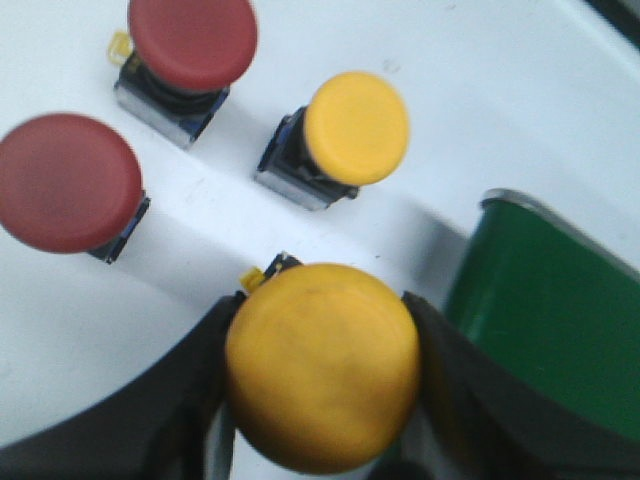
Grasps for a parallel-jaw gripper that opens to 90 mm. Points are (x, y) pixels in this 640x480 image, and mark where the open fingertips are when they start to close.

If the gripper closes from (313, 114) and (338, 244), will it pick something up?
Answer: No

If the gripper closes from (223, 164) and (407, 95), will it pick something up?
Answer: Yes

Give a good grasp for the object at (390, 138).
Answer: [[287, 78], [370, 212]]

